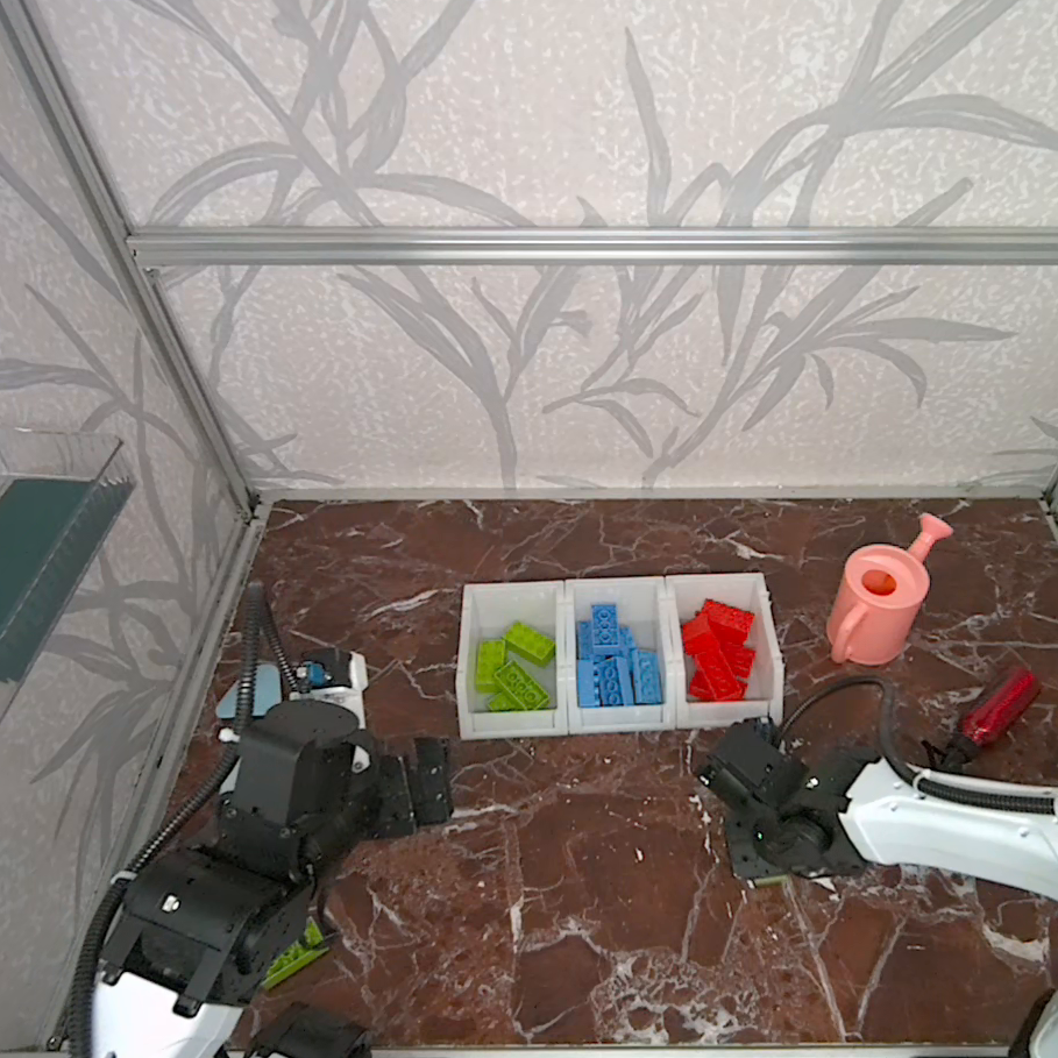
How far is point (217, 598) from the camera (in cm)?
117.9
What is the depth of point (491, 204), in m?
0.943
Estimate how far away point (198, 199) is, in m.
0.936
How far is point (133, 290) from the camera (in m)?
0.973
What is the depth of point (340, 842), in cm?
57.0
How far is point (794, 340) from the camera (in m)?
1.089
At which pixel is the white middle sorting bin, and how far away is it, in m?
(636, 602), 1.063 m
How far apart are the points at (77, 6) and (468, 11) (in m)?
0.360
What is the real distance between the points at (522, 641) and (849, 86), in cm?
69.6
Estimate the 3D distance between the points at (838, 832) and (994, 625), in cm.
58.2
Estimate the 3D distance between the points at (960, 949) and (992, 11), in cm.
90.0
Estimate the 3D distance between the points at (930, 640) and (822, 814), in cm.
52.2
